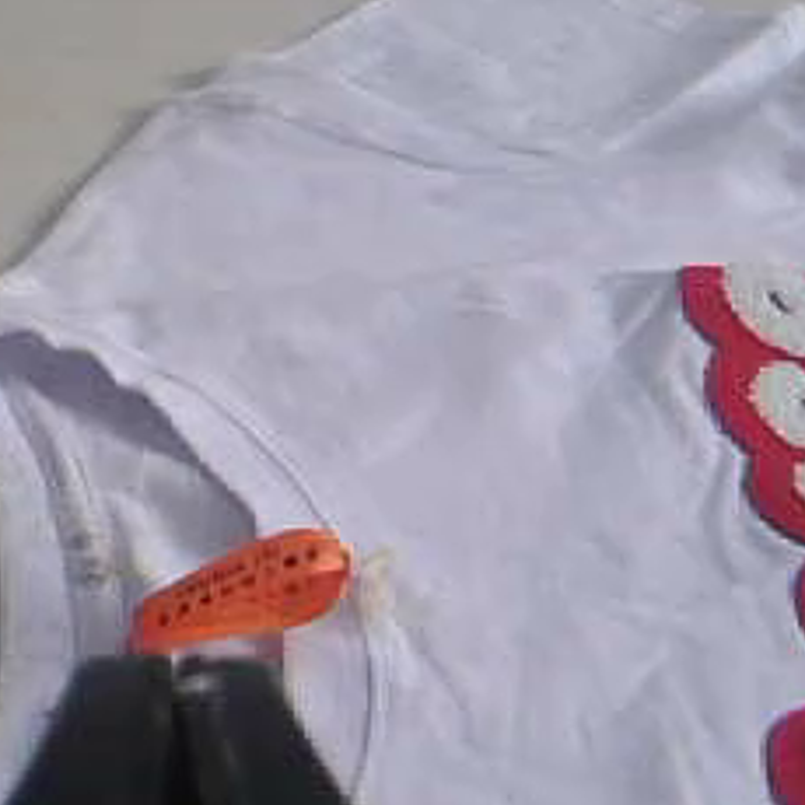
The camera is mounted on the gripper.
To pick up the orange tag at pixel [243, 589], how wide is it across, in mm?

Around 18 millimeters

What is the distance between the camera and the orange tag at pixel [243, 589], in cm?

Around 35.5 centimeters

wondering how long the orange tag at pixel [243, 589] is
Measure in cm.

Around 4.9 centimeters

